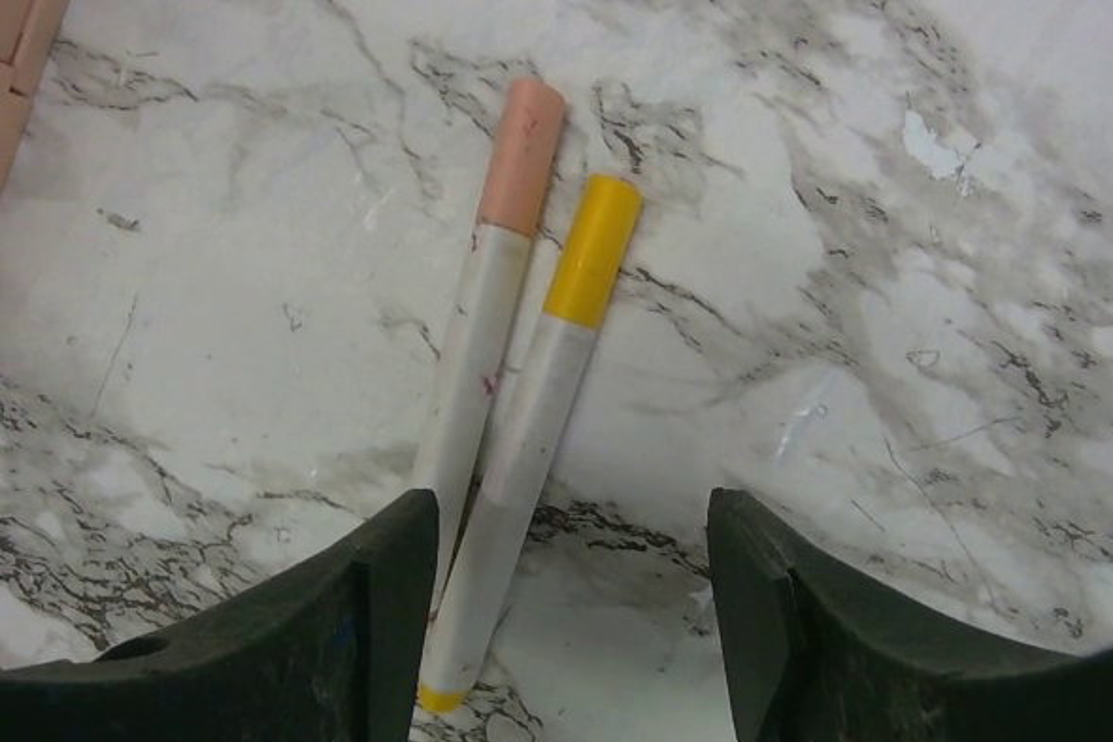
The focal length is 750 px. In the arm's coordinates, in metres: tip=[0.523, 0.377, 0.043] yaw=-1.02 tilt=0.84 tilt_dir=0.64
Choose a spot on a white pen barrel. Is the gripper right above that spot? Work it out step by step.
White pen barrel: at (497, 265)
Going straight down, the gripper lands at: (583, 488)
Offset right in the image ≈ -0.017 m
Offset up in the image ≈ 0.049 m
Image right, in the arm's axes = (cos(yaw), sin(yaw)) = (cos(-1.02), sin(-1.02)) = (0.523, -0.852)
Image up, in the arm's axes = (-sin(yaw), cos(yaw)) = (0.852, 0.523)
Move = offset right · image right + offset up · image up = -0.017 · (0.523, -0.852) + 0.049 · (0.852, 0.523) = (0.033, 0.040) m
Goal = tip + move = (0.523, 0.377) + (0.033, 0.040) = (0.556, 0.417) m
Length of the move = √(0.033² + 0.040²) = 0.052 m
Lined up (within 0.02 m)? 0.052 ≥ 0.02, so no
